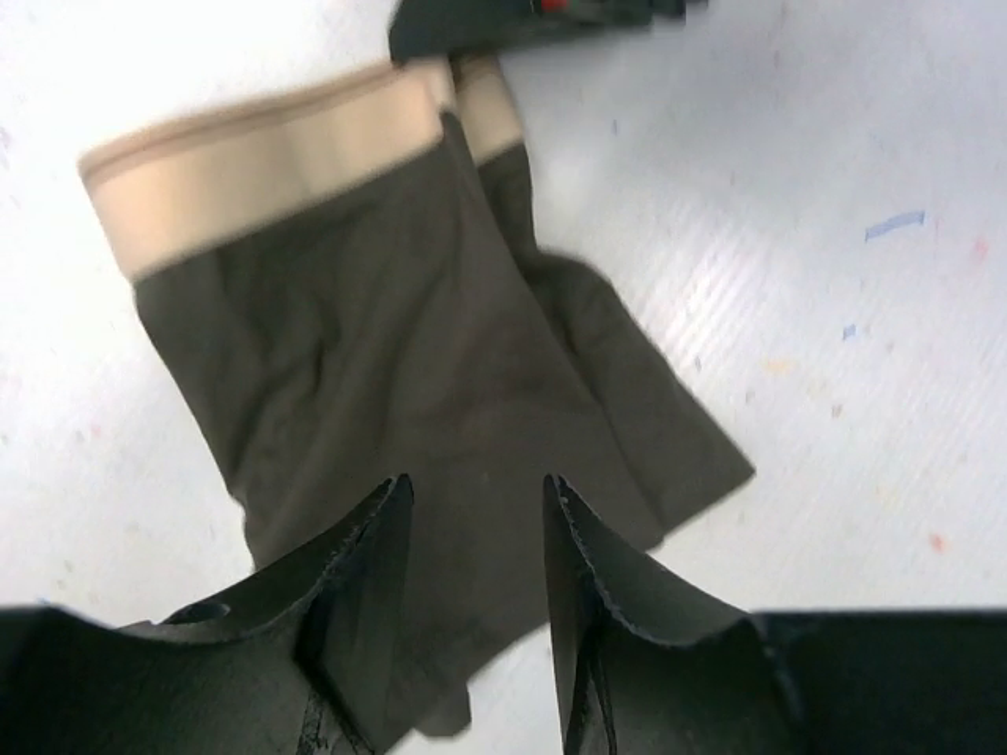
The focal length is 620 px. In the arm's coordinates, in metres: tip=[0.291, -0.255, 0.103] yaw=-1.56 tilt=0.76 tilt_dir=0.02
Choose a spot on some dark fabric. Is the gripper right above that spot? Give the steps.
Dark fabric: pixel (368, 338)
Going straight down, the gripper lands at: (489, 429)
Offset right in the picture ≈ -0.045 m
Offset up in the picture ≈ 0.033 m
Picture right, in the arm's axes = (cos(yaw), sin(yaw)) = (cos(-1.56), sin(-1.56)) = (0.011, -1.000)
Picture up, in the arm's axes = (-sin(yaw), cos(yaw)) = (1.000, 0.011)
Move = offset right × picture right + offset up × picture up = -0.045 × (0.011, -1.000) + 0.033 × (1.000, 0.011) = (0.033, 0.045) m
New position = tip + move = (0.291, -0.255) + (0.033, 0.045) = (0.324, -0.210) m
Distance to move = √(0.033² + 0.045²) = 0.056 m
Lined up (within 0.02 m)? 0.056 ≥ 0.02, so no
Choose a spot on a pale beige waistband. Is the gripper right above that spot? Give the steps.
Pale beige waistband: pixel (186, 184)
Going straight down, the gripper lands at: (489, 429)
Offset right in the picture ≈ -0.108 m
Offset up in the picture ≈ 0.088 m
Picture right, in the arm's axes = (cos(yaw), sin(yaw)) = (cos(-1.56), sin(-1.56)) = (0.011, -1.000)
Picture up, in the arm's axes = (-sin(yaw), cos(yaw)) = (1.000, 0.011)
Move = offset right × picture right + offset up × picture up = -0.108 × (0.011, -1.000) + 0.088 × (1.000, 0.011) = (0.087, 0.109) m
New position = tip + move = (0.291, -0.255) + (0.087, 0.109) = (0.378, -0.146) m
Distance to move = √(0.087² + 0.109²) = 0.139 m
Lined up (within 0.02 m)? 0.139 ≥ 0.02, so no
